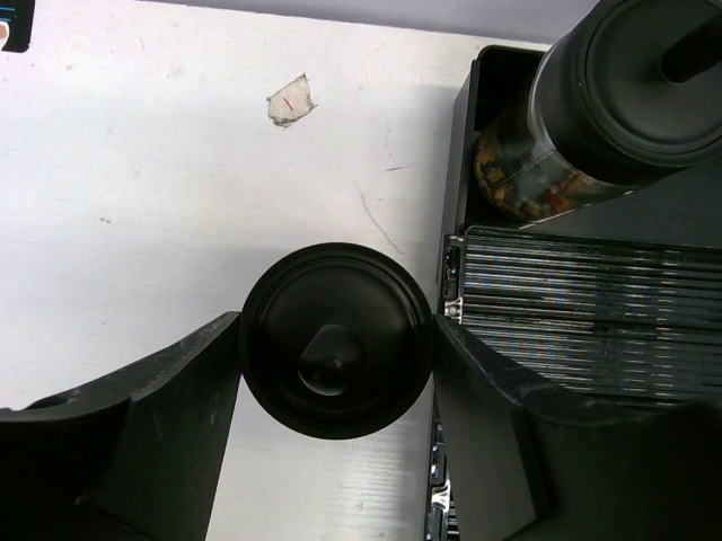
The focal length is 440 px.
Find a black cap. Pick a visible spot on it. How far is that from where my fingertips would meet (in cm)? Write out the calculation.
Where the fingertips would meet: pixel (336, 324), depth ≈ 14.9 cm
Black cap: pixel (336, 338), depth ≈ 11.6 cm
Forward = object depth − fingertip depth = 11.6 − 14.9 = -3.3 cm
Right of the fingertips ≈ 0.1 cm
Down from the fingertips ≈ 0.0 cm
Straight-line distance = √(forward² + right² + down²) = √((-3.3)² + 0.1² + 0.0²) = 3.3 cm
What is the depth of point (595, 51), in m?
0.13
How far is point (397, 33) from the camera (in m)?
0.25
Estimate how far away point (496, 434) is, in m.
0.08
